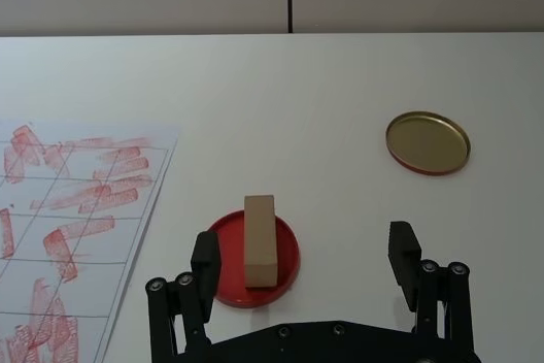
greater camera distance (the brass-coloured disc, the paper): The brass-coloured disc.
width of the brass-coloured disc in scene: 3 inches.
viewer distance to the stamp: 9 inches.
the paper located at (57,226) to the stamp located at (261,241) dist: 6 inches.
